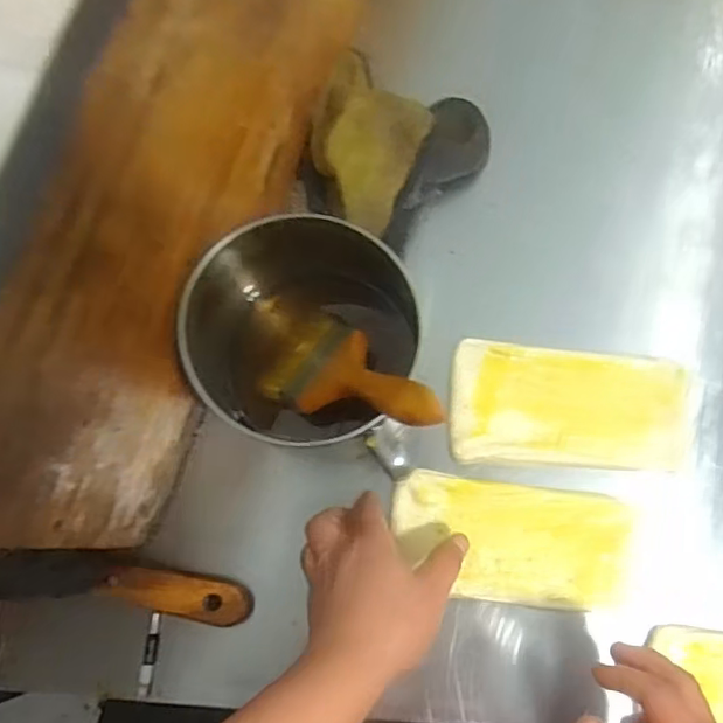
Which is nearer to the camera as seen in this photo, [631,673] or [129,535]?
[631,673]

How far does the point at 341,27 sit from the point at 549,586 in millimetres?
431

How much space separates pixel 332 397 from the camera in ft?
1.513

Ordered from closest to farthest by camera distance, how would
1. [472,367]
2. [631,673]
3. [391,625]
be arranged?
[631,673]
[391,625]
[472,367]

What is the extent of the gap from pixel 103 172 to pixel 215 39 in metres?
0.109

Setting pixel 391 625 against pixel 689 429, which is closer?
pixel 391 625

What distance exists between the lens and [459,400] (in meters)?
0.515

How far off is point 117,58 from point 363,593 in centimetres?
27.7

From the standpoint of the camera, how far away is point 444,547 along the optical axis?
443 millimetres

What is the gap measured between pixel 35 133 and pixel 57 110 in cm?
1.3

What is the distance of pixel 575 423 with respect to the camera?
50.2cm

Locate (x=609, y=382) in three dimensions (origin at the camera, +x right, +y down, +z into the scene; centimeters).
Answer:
(18.7, 1.6, 50.4)

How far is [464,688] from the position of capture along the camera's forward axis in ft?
1.560

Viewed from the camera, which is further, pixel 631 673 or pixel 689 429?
pixel 689 429

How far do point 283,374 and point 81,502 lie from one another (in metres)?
0.154

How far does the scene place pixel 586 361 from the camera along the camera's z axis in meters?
0.512

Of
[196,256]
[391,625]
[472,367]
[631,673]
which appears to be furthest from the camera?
[472,367]

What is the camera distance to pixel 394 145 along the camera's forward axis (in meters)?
0.525

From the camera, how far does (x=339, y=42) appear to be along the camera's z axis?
0.571m

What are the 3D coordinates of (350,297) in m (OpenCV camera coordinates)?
(-0.003, -0.043, 0.567)

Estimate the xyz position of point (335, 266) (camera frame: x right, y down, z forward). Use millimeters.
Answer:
(-14, -66, 575)

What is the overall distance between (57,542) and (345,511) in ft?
0.555

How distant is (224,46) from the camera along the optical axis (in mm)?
432
